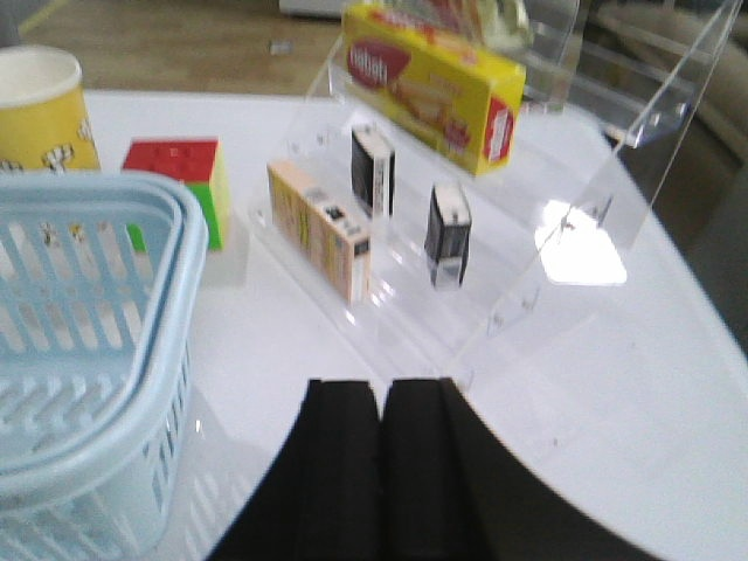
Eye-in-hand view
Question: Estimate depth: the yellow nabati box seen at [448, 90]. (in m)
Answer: 0.452

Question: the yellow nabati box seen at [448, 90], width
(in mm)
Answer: 88

